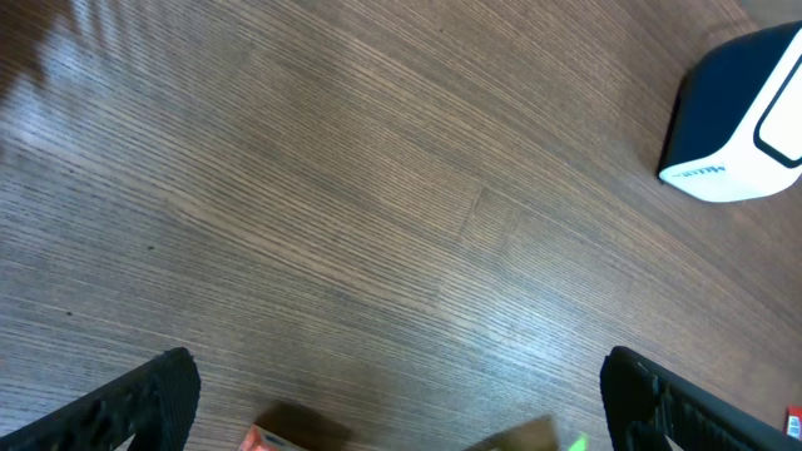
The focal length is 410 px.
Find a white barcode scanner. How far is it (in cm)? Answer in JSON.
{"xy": [731, 160], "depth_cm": 29.4}
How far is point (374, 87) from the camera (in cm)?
24.5
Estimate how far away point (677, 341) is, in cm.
36.6
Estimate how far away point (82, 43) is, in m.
0.189
